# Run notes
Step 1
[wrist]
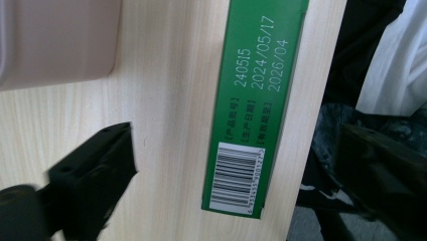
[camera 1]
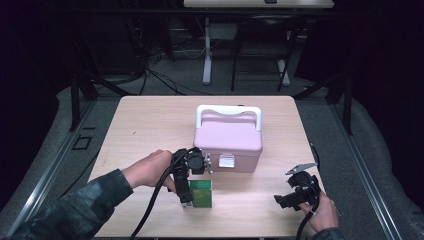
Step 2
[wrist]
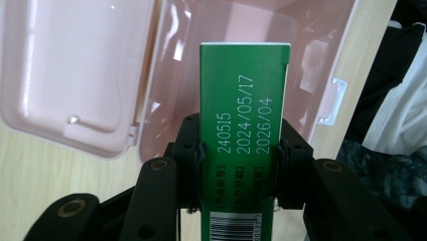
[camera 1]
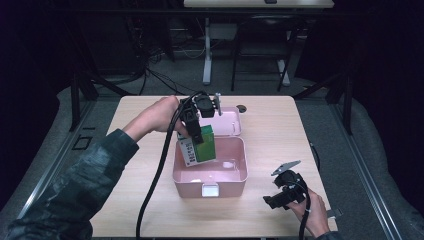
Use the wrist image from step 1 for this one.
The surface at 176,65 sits 0.218 metres from the camera.
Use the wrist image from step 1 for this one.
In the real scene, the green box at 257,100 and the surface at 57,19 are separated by 0.135 metres, point to point.
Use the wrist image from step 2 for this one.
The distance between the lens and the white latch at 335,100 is 0.211 metres.
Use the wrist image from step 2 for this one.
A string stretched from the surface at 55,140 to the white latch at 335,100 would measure 0.292 metres.
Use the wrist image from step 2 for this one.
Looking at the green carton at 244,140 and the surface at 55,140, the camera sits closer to the green carton at 244,140.
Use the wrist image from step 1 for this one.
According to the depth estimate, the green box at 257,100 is 0.083 metres from the camera.
